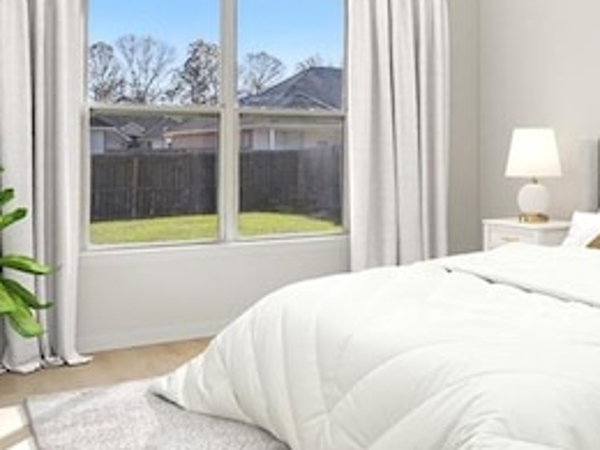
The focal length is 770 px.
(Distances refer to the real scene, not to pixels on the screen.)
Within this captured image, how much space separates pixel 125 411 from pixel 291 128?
90.6 inches

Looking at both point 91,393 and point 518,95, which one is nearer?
point 91,393

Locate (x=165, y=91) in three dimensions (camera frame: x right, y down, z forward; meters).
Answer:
(-0.79, -0.82, 4.90)

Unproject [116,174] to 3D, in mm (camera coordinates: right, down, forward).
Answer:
(-1035, -315, 4850)

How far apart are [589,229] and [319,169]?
6.78 ft

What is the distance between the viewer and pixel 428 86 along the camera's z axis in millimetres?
5312

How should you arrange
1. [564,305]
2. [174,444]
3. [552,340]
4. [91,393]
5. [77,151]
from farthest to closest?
[77,151] → [91,393] → [174,444] → [564,305] → [552,340]

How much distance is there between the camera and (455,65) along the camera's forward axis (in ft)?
18.1

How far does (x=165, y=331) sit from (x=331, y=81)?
1.89 metres

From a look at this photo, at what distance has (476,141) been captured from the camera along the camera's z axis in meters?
5.64

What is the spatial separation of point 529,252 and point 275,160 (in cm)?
233

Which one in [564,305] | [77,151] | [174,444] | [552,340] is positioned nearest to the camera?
[552,340]

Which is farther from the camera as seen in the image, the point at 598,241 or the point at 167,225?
the point at 167,225

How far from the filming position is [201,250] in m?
4.97

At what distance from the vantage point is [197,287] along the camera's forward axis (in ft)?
16.3

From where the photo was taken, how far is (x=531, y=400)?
5.85 ft

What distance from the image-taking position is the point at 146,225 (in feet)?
16.2

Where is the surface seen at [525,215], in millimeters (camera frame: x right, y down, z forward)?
(1405, -51, 4710)

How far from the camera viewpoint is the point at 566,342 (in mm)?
2045

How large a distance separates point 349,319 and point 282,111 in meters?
2.82

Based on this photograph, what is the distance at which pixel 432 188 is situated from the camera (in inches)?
210

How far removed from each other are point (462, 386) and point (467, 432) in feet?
0.49
